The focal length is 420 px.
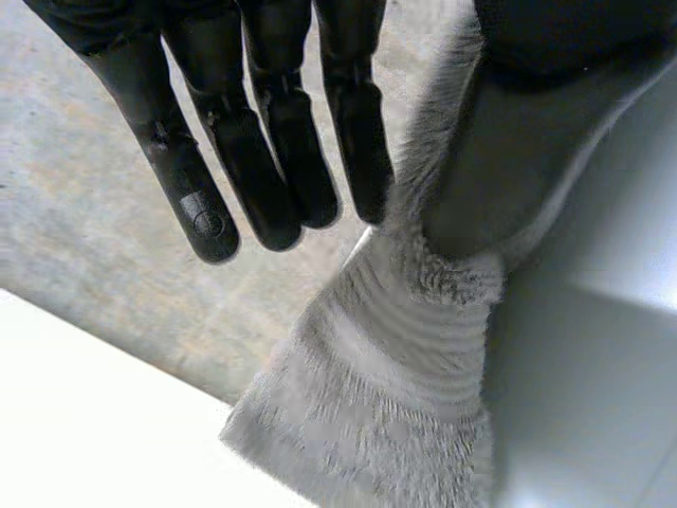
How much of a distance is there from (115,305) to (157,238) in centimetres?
11.5

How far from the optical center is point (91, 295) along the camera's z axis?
0.60 meters

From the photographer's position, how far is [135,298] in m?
0.61

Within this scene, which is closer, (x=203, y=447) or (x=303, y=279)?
(x=203, y=447)

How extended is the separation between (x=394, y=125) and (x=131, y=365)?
0.53m

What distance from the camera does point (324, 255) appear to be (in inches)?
25.75

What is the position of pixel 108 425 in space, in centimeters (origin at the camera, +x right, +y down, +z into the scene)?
(-25.4, 18.5, 45.2)

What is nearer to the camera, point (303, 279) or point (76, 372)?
point (76, 372)

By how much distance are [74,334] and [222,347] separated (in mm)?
203

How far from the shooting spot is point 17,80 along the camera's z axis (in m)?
0.55

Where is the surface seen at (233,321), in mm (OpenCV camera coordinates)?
(-164, 98, 640)

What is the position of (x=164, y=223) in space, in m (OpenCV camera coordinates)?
(-0.256, -0.049, 0.607)

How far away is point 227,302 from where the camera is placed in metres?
0.64

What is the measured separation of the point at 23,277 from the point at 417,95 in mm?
639

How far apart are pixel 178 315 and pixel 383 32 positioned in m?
0.53

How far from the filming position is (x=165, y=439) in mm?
477

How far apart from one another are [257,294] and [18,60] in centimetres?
45.0

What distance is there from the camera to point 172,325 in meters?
0.62

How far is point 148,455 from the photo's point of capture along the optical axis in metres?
0.44

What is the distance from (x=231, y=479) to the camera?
47.2cm
